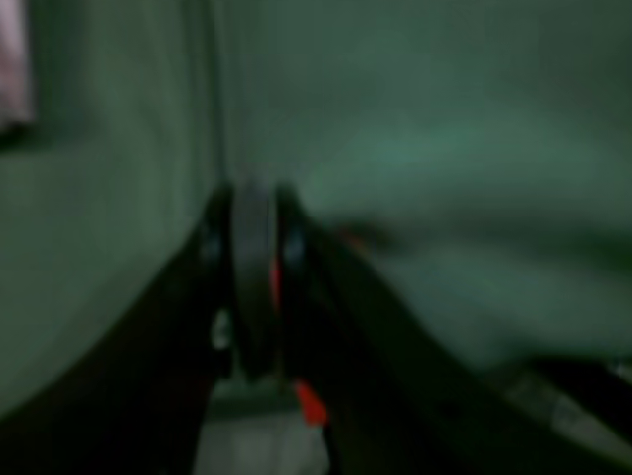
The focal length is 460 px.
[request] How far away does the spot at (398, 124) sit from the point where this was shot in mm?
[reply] Somewhere near 133 mm.
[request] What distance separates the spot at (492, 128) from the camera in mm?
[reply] 137 mm.
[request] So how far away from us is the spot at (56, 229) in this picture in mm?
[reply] Close to 126 mm.
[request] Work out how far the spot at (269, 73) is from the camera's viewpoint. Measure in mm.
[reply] 125 mm from the camera.
